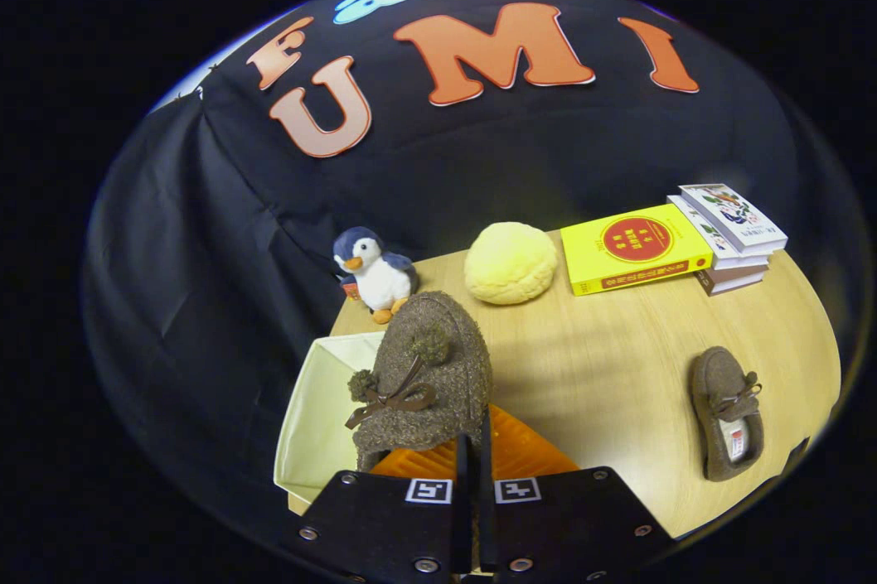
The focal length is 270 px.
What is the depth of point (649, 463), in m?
0.234
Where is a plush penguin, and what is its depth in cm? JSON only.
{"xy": [380, 270], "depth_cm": 52.8}
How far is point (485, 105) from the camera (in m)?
0.439
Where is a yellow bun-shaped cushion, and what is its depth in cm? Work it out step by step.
Location: (510, 263)
Edges: (464, 263), (555, 263)
Apparent size = 555 - 464 = 91 px
True size ≈ 15.7 cm
Depth = focal length · true size / apparent size = 270 · 15.7 / 91 = 46.6 cm
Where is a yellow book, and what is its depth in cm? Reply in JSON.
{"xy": [635, 247], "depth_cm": 42.7}
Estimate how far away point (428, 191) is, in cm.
65.8
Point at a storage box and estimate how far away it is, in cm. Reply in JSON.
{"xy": [314, 448], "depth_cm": 26.5}
